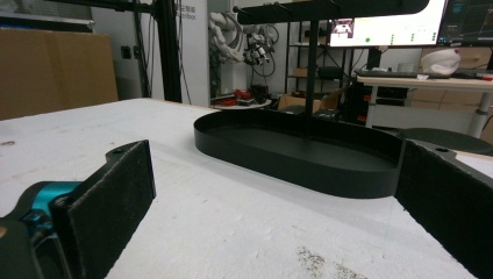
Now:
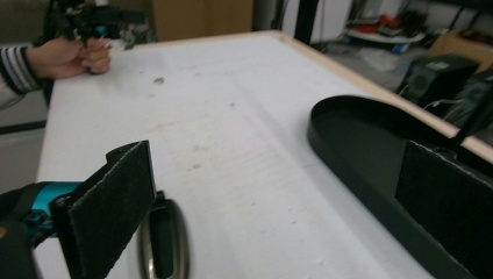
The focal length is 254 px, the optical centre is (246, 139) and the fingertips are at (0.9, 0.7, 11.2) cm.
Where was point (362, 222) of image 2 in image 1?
[265, 183]
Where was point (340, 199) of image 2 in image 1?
[241, 175]
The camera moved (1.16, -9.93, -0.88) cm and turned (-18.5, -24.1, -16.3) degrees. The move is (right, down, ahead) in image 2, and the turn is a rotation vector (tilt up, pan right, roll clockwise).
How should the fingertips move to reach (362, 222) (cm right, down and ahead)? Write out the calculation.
Match in image 1: (265, 183)
Lens distortion: small
Without the rotation = (265, 183) rotated by (18.5, 24.1, 16.3) degrees = (379, 121)
Shift in y = 121 − 222 = -101 px
Pixels from centre = 121 − 139 = -18 px
Depth = (focal length × move down − pixels from centre × move ahead) ÷ shift = (254 × (-9.93) − (-18) × (-0.88)) ÷ (-101) = (-2522.22 − 15.84) ÷ (-101) = -2538.06 ÷ (-101) = 25.1 cm
Right of the camera ≈ 11.6 cm
Down from the camera ≈ 8.3 cm
Offset = (right, down, depth) − fingertips = (11.6, 8.3, 25.1) − (0.9, 0.7, 11.2) = (10.7, 7.6, 13.9) cm
Between the fingers? no
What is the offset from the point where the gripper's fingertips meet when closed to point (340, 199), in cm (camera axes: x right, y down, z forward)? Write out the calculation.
Match in image 1: (241, 175)
Lens distortion: small
Without the rotation = (241, 175) rotated by (18.5, 24.1, 16.3) degrees = (355, 105)
Shift in y = 105 − 199 = -94 px
Pixels from centre = 105 − 139 = -34 px
Depth = (focal length × move down − pixels from centre × move ahead) ÷ shift = (254 × (-9.93) − (-34) × (-0.88)) ÷ (-94) = (-2522.22 − 29.92) ÷ (-94) = -2552.14 ÷ (-94) = 27.2 cm
Right of the camera = (x − centre x) × depth ÷ focal length = (340 − 246) × 27.2 ÷ 254 = 10.1 cm
Down from the camera = (y − centre y) × depth ÷ focal length = (199 − 139) × 27.2 ÷ 254 = 6.4 cm
Offset = (right, down, depth) − fingertips = (10.1, 6.4, 27.2) − (0.9, 0.7, 11.2) = (9.2, 5.7, 16.0) cm
Between the fingers? no
